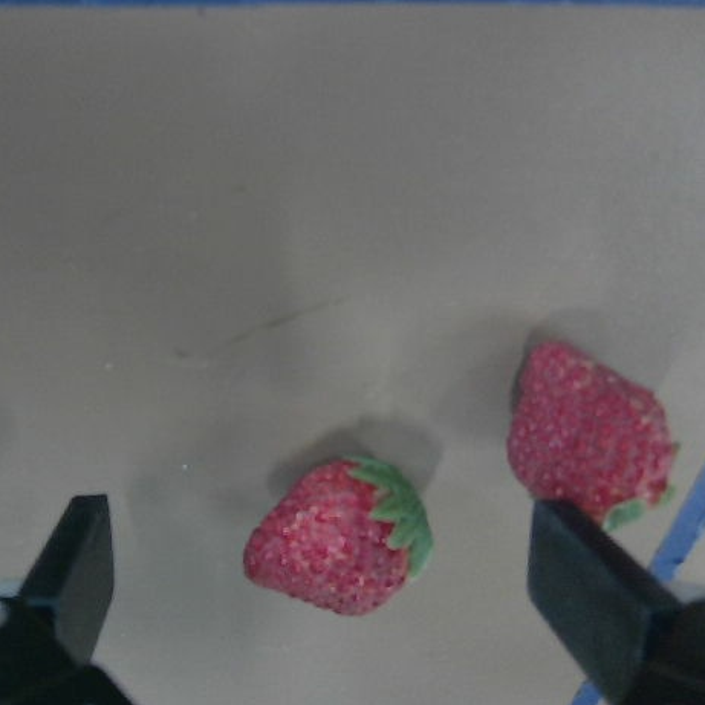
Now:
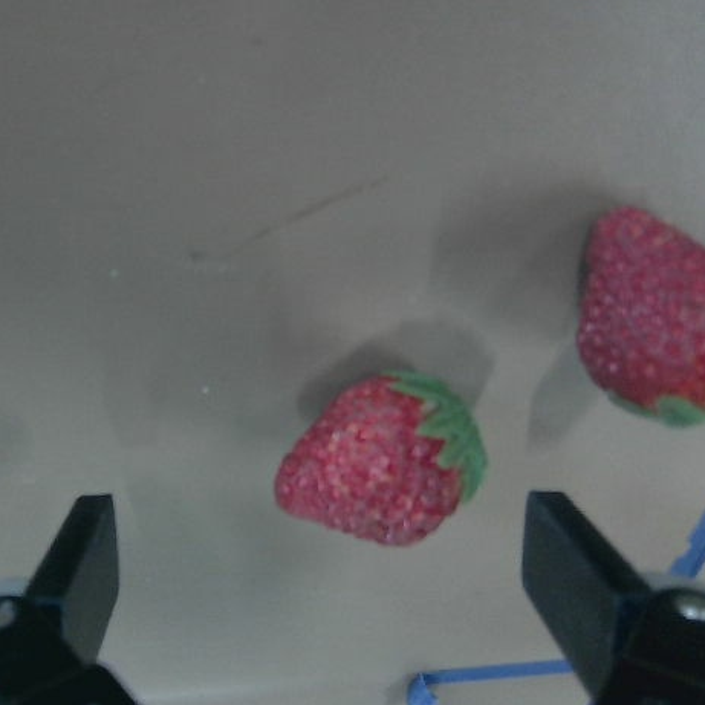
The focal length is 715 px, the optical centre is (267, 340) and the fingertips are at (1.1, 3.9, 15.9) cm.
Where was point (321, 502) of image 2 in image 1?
[284, 574]
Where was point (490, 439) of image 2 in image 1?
[439, 521]
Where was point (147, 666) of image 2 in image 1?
out of view
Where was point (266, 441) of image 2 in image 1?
[238, 514]
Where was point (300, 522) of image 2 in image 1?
[265, 590]
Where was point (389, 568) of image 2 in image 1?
[345, 633]
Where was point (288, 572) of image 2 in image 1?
[254, 635]
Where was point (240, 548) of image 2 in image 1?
[211, 610]
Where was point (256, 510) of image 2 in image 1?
[227, 572]
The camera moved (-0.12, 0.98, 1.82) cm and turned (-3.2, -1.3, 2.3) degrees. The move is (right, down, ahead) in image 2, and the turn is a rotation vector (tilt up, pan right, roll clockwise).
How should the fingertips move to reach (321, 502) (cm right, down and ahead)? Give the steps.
Match in image 1: (284, 574)
Lens distortion: small
Without the rotation = (284, 574) rotated by (3.2, 1.3, -2.3) degrees = (308, 530)
Shift in y = 530 - 502 = 28 px
Pixels from centre = 530 - 340 = 190 px
Depth = (focal length · move down - pixels from centre · move ahead) / shift = (715 · 0.98 - 190 · 1.82) / 28 = (700.7 - 345.8) / 28 = 354.9 / 28 = 12.7 cm
Right of the camera = (x - centre x) · depth / focal length = (321 - 267) · 12.7 / 715 = 1.0 cm
Down from the camera = (y - centre y) · depth / focal length = (502 - 340) · 12.7 / 715 = 2.9 cm
Offset = (right, down, depth) - fingertips = (1.0, 2.9, 12.7) - (1.1, 3.9, 15.9) = (-0.1, -1.0, -3.2) cm
If I closed now, would that point be between the fingertips? maybe
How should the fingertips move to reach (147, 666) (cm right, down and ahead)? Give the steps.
Match in image 1: out of view, so can't triangulate
Depth by eye ≈ 21.2 cm
Right of the camera = (x - centre x) · depth / focal length = (147 - 267) · 21.2 / 715 = -3.6 cm
Down from the camera = (y - centre y) · depth / focal length = (666 - 340) · 21.2 / 715 = 9.7 cm
Offset = (right, down, depth) - fingertips = (-3.6, 9.7, 21.2) - (1.1, 3.9, 15.9) = (-4.7, 5.8, 5.3) cm
If I closed now, would that point be between the fingertips? no
